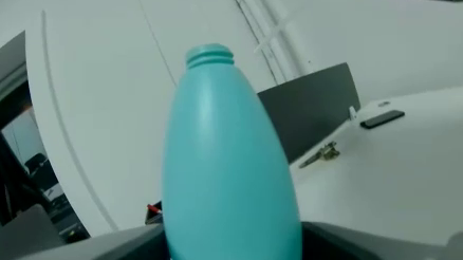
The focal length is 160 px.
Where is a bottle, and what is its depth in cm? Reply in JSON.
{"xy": [229, 199], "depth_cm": 5.0}
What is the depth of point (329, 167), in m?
0.38
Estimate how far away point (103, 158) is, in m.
0.47
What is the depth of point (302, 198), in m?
0.32
